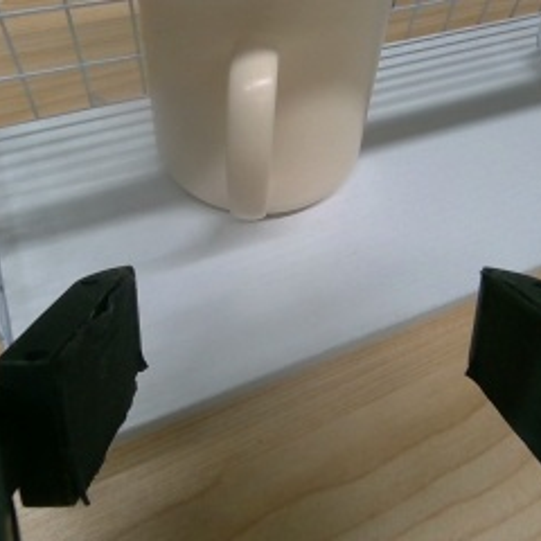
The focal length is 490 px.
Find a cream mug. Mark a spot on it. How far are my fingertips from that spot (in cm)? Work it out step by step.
Where the fingertips would meet: pixel (301, 298), depth ≈ 11.2 cm
Cream mug: pixel (269, 102), depth ≈ 11.8 cm
Forward = object depth − fingertip depth = 11.8 − 11.2 = 0.6 cm
Right of the fingertips ≈ -0.7 cm
Down from the fingertips ≈ -4.7 cm
Distance = √(forward² + right² + down²) = √(0.6² + (-0.7)² + (-4.7)²) = 4.8 cm
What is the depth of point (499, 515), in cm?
15.2
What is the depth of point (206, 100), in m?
0.15
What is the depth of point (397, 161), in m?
0.21
